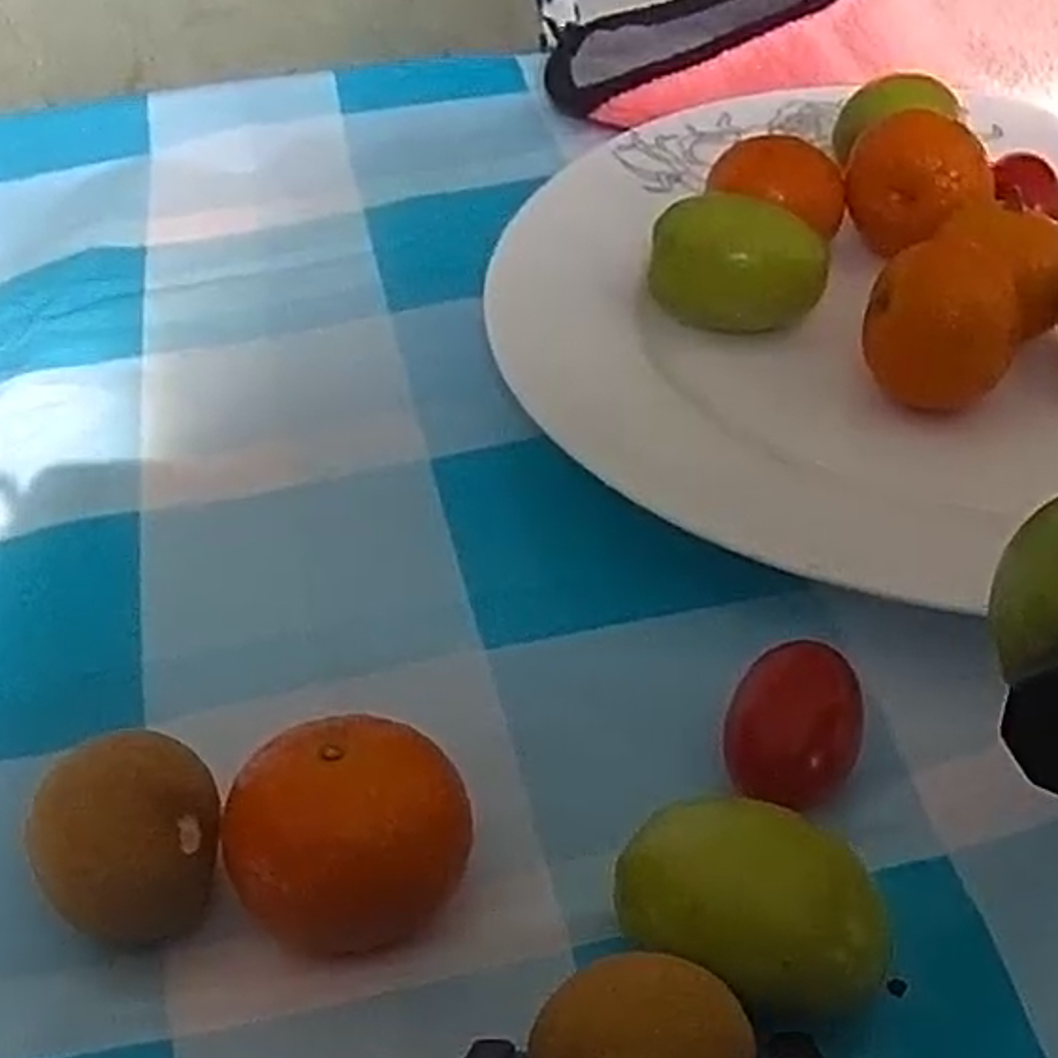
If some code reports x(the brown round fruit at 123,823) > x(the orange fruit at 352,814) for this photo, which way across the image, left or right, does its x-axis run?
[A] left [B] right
A
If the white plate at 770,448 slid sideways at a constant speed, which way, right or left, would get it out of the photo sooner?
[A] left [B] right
B
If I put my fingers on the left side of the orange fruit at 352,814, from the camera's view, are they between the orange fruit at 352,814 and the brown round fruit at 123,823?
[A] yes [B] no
A
